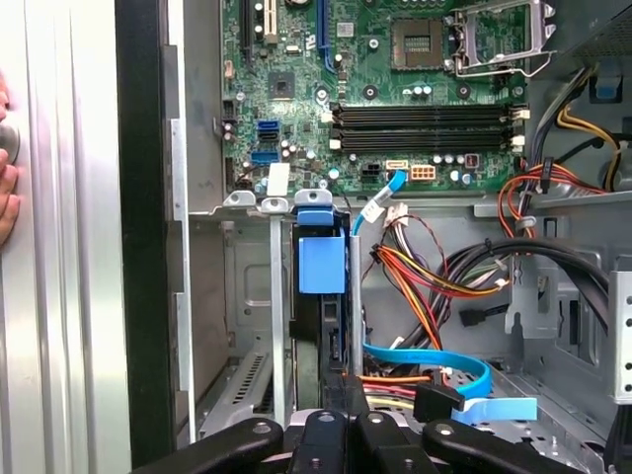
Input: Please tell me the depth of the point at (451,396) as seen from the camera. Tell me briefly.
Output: The point at (451,396) sits 13 centimetres from the camera.
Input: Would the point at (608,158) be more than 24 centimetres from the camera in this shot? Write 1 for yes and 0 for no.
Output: 1
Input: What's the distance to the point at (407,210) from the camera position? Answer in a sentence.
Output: The range from the camera to the point at (407,210) is 32 centimetres.
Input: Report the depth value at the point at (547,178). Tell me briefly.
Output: The point at (547,178) is at a depth of 27 centimetres.
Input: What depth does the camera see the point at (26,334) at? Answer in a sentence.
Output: The camera is separated from the point at (26,334) by 35 centimetres.
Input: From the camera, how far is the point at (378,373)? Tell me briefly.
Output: The camera depth at the point at (378,373) is 27 centimetres.
